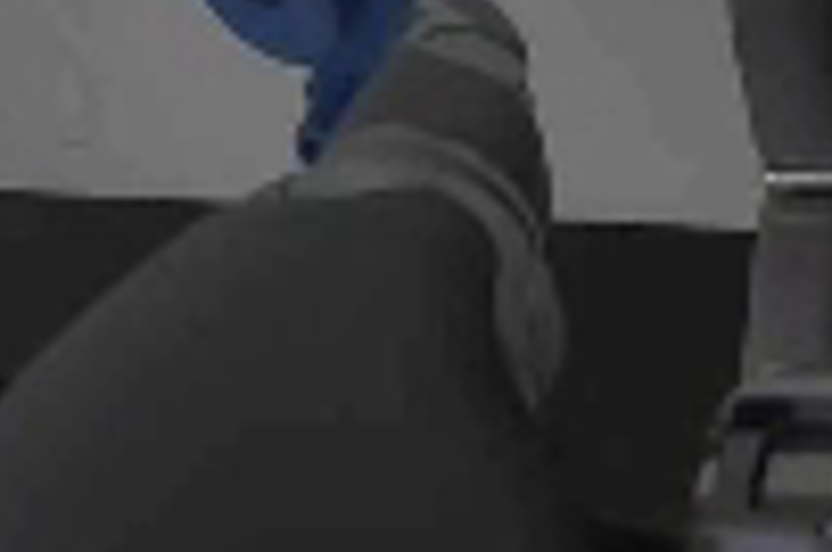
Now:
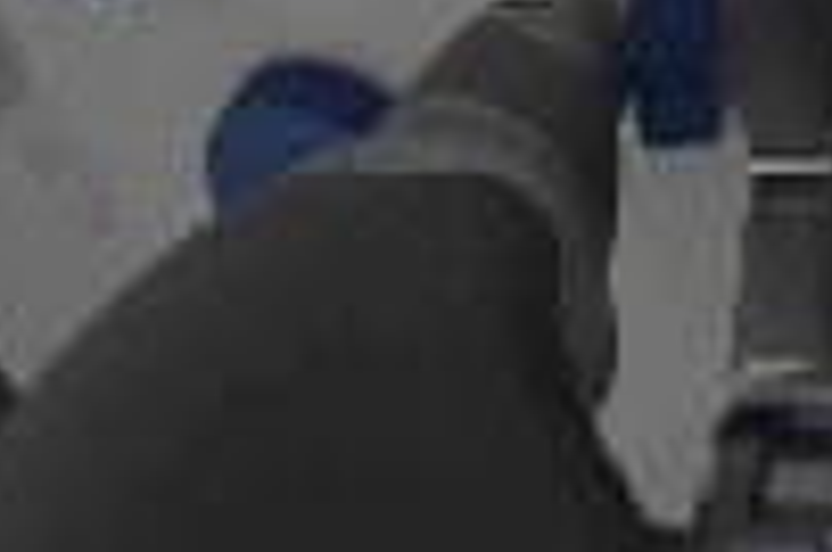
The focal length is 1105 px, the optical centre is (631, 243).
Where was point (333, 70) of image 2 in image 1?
out of view
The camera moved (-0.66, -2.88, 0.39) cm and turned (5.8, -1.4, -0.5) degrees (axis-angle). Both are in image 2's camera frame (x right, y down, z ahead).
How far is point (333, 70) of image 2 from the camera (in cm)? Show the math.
In image 1: out of view, so can't triangulate
Depth by eye ≈ 18.4 cm
